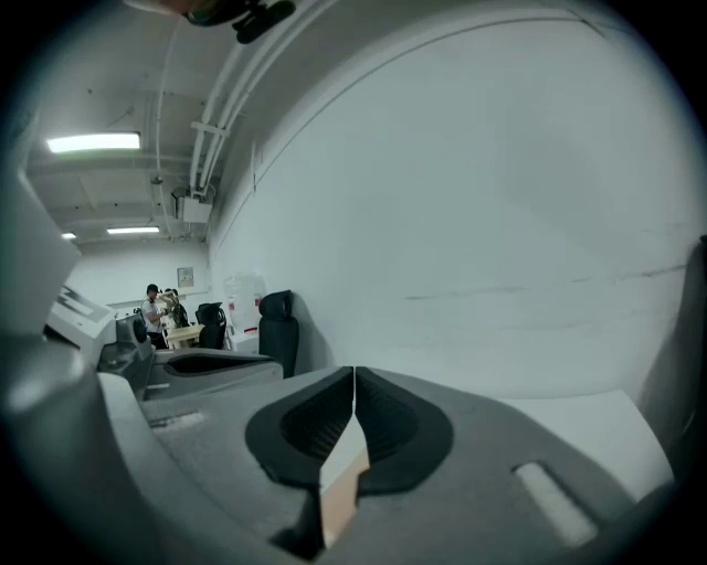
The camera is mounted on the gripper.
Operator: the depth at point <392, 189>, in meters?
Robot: 0.515 m.
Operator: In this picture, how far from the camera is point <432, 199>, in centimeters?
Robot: 44.0 cm.
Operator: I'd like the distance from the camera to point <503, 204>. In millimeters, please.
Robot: 323 mm.
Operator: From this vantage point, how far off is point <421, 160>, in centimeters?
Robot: 44.2 cm.
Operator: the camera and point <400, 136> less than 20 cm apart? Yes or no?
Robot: No.
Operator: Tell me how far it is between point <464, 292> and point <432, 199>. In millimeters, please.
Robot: 287 mm.
